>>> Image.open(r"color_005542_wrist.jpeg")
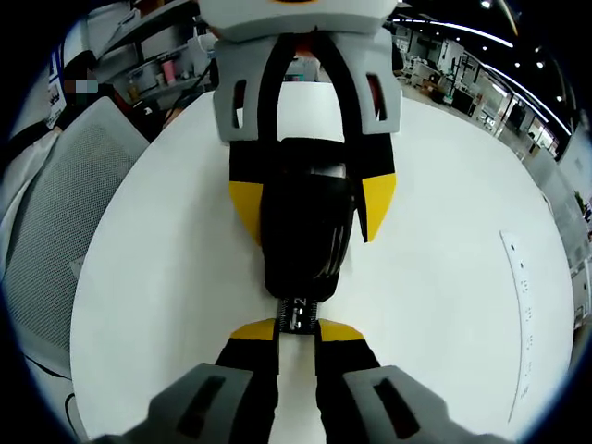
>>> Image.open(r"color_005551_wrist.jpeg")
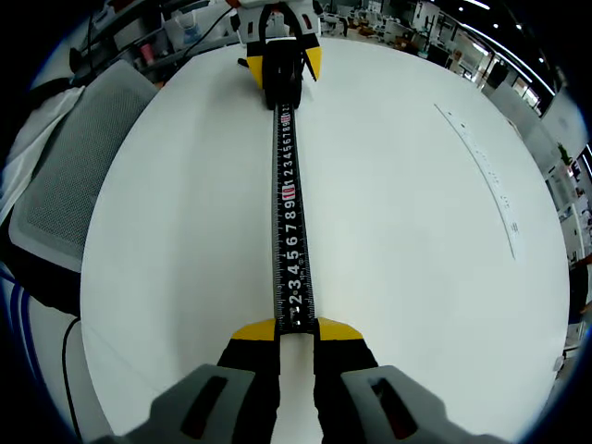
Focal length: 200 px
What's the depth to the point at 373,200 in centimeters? Its depth is about 16.2 centimeters.
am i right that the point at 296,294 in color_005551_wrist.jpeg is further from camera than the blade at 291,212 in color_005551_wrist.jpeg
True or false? False.
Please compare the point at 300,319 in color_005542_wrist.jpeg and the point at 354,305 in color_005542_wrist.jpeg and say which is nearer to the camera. I'd say the point at 300,319 in color_005542_wrist.jpeg.
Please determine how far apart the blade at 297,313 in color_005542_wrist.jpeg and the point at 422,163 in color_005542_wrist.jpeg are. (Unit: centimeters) ~25.5 centimeters
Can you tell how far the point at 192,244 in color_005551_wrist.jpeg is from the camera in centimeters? It's 14.6 centimeters away.
